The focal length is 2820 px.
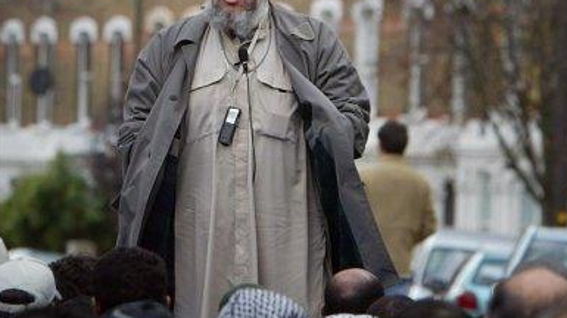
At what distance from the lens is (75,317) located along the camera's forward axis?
6476 mm

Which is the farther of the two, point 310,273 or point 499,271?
point 499,271

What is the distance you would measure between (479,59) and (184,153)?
109 ft

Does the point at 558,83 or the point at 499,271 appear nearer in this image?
the point at 499,271

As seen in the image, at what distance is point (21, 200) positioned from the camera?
56.4 m

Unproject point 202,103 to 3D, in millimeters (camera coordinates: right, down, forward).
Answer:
(-281, -192, 9779)

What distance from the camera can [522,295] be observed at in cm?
759

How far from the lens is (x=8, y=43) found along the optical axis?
71.3 metres

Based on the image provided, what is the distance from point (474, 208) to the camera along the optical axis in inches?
2364

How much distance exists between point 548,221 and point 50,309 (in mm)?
36083

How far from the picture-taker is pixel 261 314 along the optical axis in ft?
23.7

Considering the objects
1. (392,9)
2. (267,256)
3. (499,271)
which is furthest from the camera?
(392,9)

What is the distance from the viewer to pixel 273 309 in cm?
721

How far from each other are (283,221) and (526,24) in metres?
33.0

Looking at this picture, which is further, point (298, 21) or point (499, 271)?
point (499, 271)

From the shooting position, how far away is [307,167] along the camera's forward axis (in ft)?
32.2

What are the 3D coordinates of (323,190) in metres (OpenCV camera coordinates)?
(0.14, 0.11, 9.74)

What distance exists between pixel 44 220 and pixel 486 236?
2244 centimetres

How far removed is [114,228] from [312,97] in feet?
158

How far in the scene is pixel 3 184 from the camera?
2890 inches

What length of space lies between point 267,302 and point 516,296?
765 mm

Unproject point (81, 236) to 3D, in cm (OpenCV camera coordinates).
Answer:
(-407, 156, 5674)

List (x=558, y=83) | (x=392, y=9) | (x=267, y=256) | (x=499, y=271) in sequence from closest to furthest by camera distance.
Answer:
(x=267, y=256) → (x=499, y=271) → (x=558, y=83) → (x=392, y=9)
